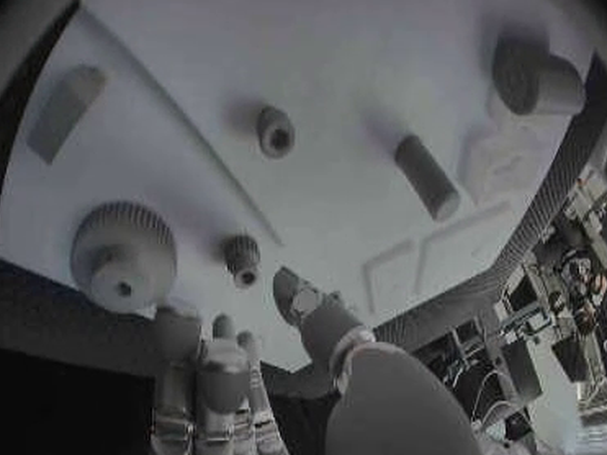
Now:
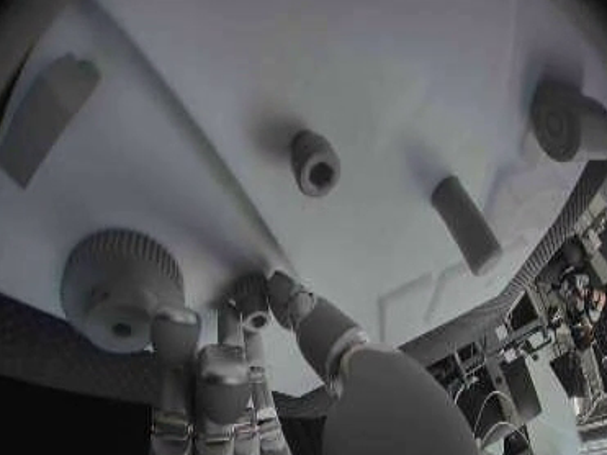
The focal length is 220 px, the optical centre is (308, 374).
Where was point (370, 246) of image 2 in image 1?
[343, 208]
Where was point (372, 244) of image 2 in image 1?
[345, 206]
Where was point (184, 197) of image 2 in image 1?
[174, 172]
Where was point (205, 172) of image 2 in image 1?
[191, 150]
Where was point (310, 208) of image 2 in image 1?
[280, 173]
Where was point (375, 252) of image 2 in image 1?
[350, 215]
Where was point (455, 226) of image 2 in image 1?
[416, 179]
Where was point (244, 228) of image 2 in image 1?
[227, 196]
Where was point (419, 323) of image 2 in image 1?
[408, 293]
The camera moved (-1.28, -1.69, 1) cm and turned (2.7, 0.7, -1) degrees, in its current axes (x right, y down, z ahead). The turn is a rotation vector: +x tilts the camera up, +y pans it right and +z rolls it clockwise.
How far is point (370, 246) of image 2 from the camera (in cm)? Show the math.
In image 1: (343, 208)
Lens distortion: too large to triangulate
Depth ≈ 10.9 cm
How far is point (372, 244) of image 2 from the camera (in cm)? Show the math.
In image 1: (345, 206)
Lens distortion: too large to triangulate
Depth ≈ 10.8 cm
